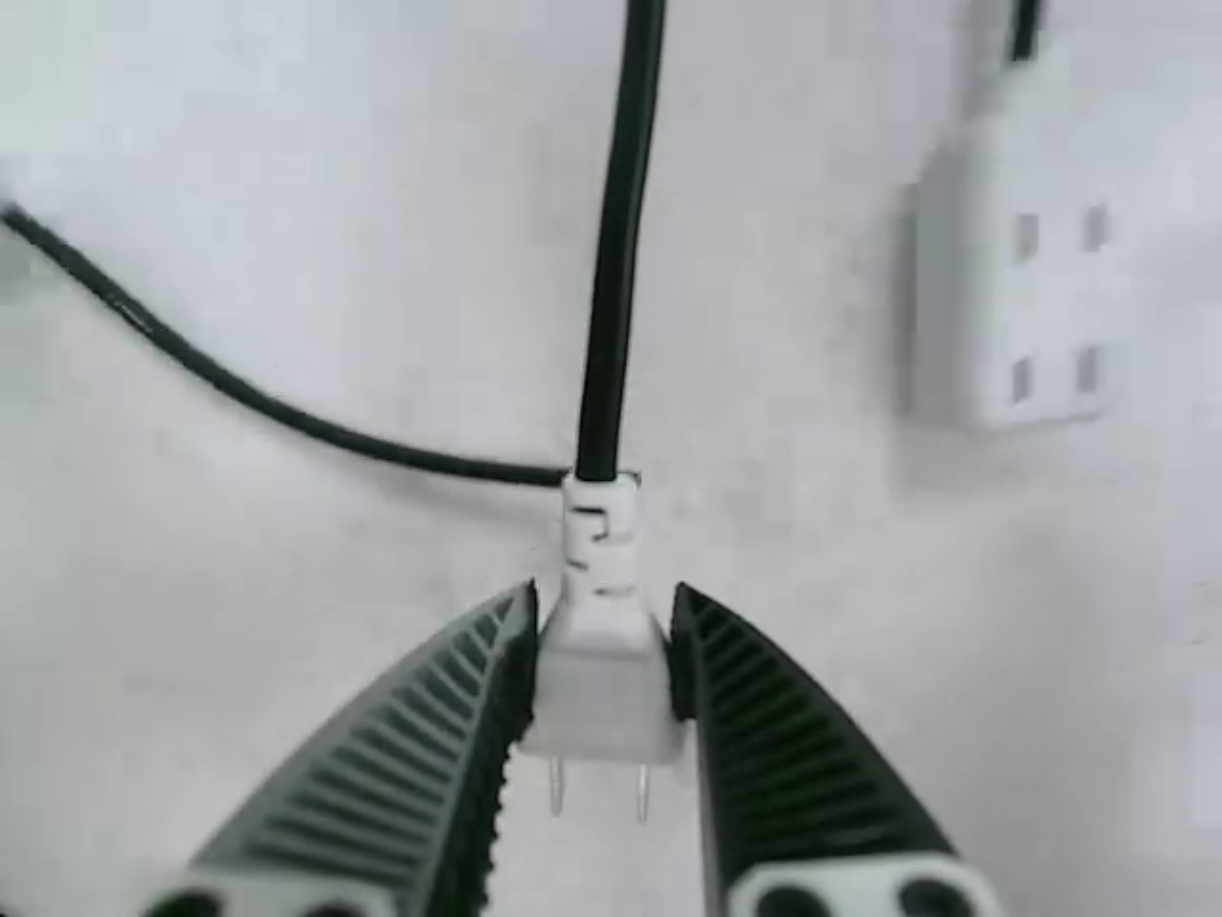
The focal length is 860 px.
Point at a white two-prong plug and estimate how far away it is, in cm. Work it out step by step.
Position in the image: (600, 669)
Edge pixels: (601, 759), (626, 475)
Apparent size = √((626 − 601)² + (759 − 475)²) = 285 px
True size ≈ 4.0 cm
Depth = focal length × true size ÷ apparent size = 860 × 4.0 ÷ 285 = 12.1 cm
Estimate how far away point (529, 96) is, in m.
0.159
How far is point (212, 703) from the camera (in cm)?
19.8
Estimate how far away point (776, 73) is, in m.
0.157
